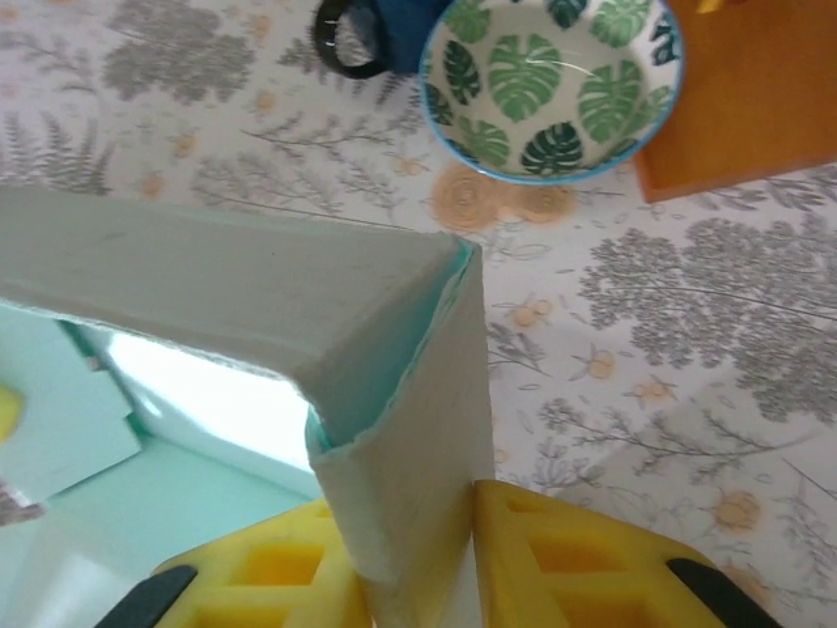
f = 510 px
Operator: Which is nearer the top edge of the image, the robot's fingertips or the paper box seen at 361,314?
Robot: The paper box seen at 361,314.
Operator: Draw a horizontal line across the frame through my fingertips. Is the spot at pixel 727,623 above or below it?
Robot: Below.
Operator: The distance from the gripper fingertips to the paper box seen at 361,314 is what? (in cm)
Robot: 4.6 cm.
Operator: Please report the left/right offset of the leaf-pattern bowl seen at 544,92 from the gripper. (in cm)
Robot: 7.1 cm to the right.
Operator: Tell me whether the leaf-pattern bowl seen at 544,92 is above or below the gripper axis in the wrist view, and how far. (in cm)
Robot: 6.4 cm up.
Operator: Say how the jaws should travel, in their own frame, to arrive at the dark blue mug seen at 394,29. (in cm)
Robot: 1.4 cm to the left / 9.5 cm up / 24.1 cm forward.
